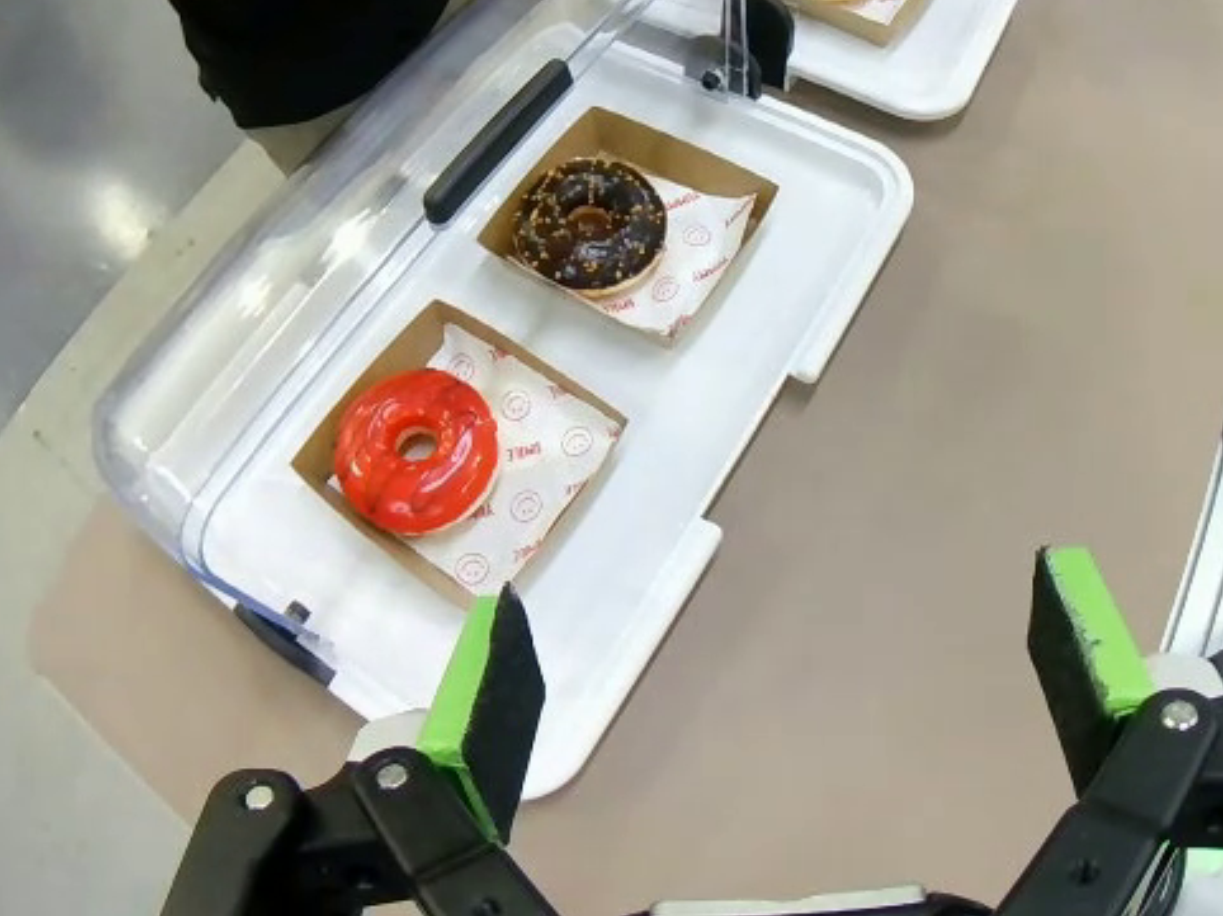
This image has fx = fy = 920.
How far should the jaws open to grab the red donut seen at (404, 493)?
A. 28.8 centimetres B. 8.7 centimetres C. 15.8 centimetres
B
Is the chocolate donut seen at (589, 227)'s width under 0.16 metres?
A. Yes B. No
A
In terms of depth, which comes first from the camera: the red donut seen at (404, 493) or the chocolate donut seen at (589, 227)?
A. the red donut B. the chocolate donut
A
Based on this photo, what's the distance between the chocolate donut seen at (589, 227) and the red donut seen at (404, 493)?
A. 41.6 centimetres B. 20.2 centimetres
B
